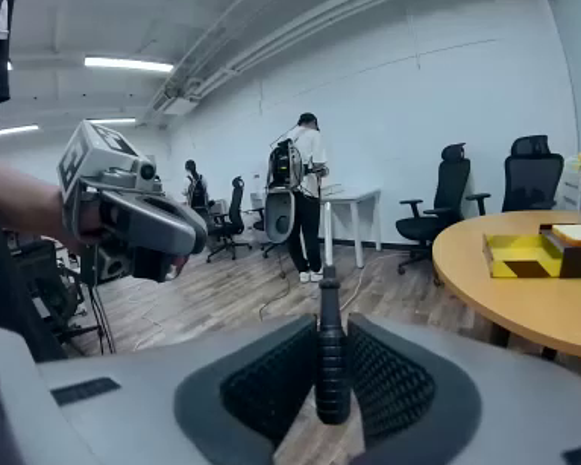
For the spot at 355,49 versus the spot at 314,75, the deeper object is the spot at 314,75.
A string stretched from the spot at 316,90 to the spot at 513,75 would measure 2.31m.
distance from the spot at 314,75 to the spot at 384,266 is roughly 2.59m
Comparing how far the spot at 381,306 and the spot at 384,266 are from the camera, the farther is the spot at 384,266.
When the spot at 513,75 and the spot at 316,90 are compared by camera distance, the farther is the spot at 316,90.
Straight-line distance, the spot at 501,239 to the spot at 355,49: 2.76m.
From where the picture was taken, the spot at 501,239 is about 0.53m away.
